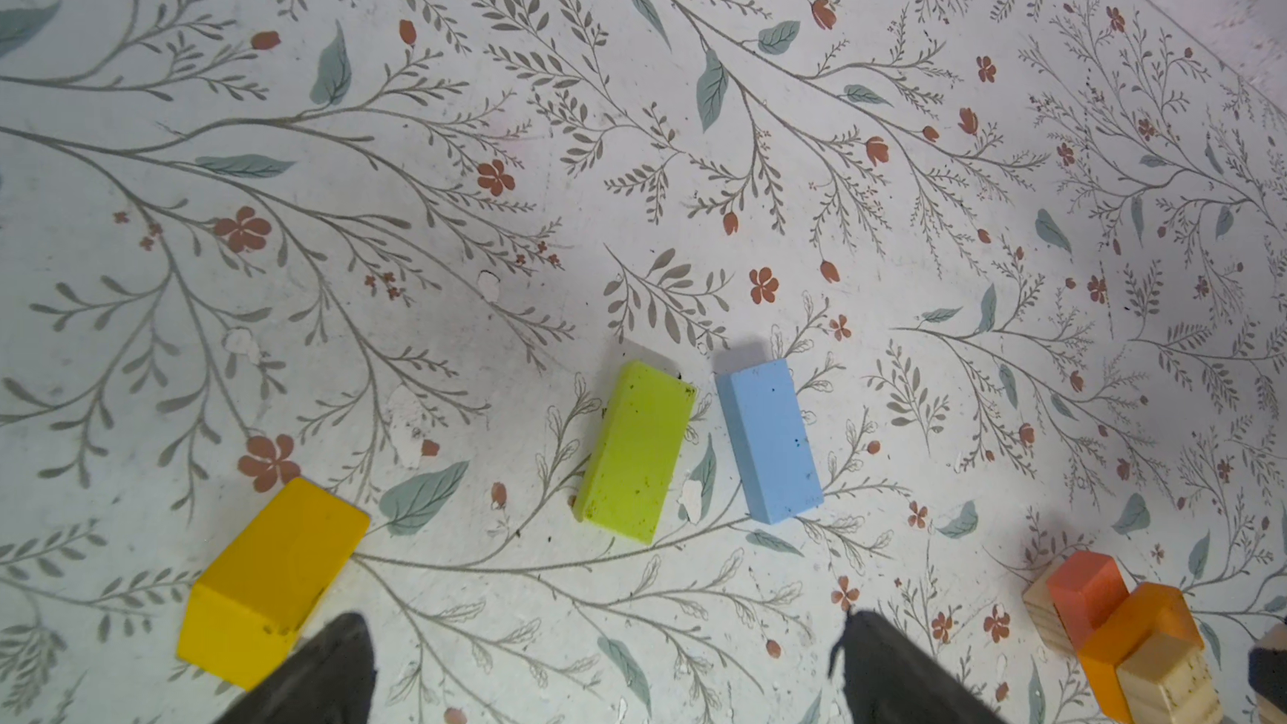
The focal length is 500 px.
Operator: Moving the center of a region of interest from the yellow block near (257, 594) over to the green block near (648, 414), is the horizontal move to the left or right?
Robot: Right.
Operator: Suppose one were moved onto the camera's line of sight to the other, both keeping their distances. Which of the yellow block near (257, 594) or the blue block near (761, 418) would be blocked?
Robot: The blue block.
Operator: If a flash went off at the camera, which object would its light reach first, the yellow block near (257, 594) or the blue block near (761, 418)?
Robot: The yellow block.
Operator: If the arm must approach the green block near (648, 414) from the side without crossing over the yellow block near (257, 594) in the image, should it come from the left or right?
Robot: Right.
